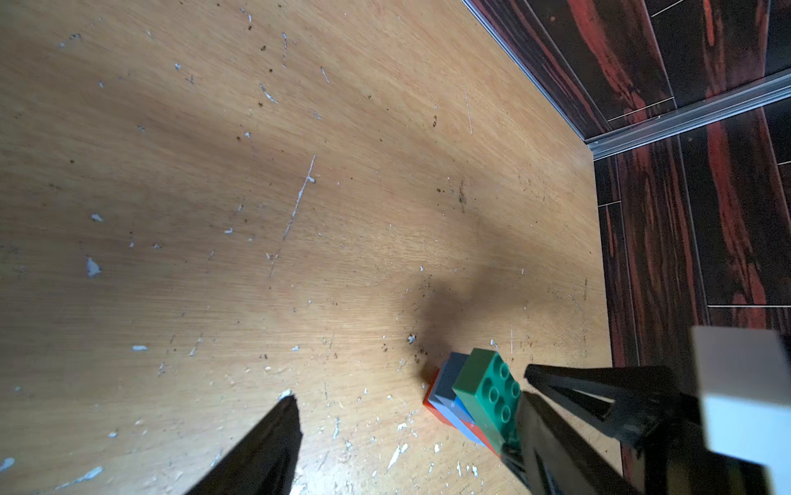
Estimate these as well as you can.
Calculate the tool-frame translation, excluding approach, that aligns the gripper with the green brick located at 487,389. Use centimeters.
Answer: right by 4.9 cm, then down by 5.4 cm
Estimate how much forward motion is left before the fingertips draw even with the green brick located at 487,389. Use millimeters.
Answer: approximately 49 mm
